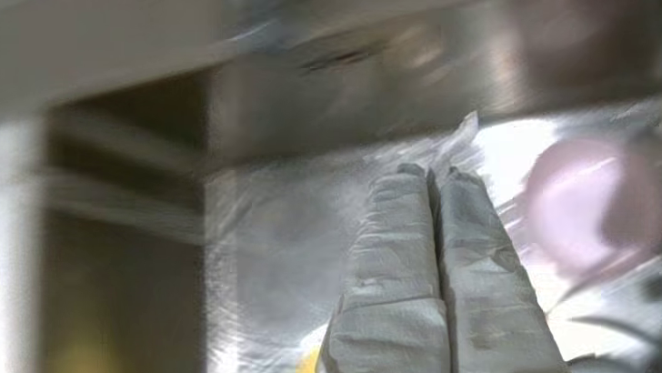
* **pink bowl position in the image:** (590, 204)
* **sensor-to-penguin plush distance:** penguin plush not visible
